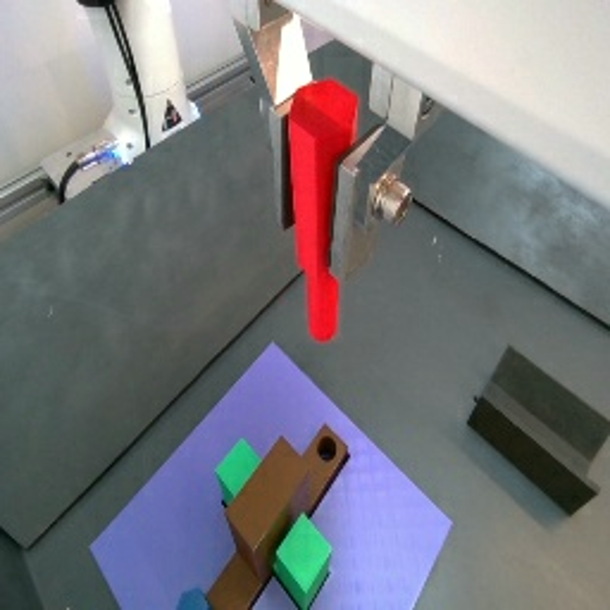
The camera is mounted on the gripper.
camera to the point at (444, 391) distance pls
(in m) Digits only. 0.464
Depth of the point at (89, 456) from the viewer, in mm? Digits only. 398
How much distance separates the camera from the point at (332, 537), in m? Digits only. 0.328
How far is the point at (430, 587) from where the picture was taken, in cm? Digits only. 35.6
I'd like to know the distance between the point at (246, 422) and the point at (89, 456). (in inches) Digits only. 6.9
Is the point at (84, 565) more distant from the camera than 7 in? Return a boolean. true
